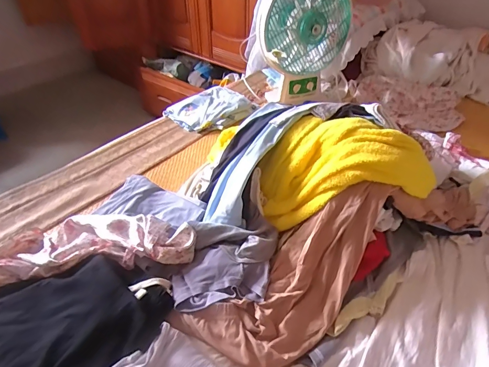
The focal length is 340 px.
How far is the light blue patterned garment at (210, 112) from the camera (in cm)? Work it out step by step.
Edges: (163, 115), (258, 106)
Actual size ≈ 30.7 cm
Size in the image = √((258 - 163)² + (115 - 106)²) = 95 px
Depth = focal length · actual size / size in the image = 340 · 30.7 / 95 = 109.9 cm
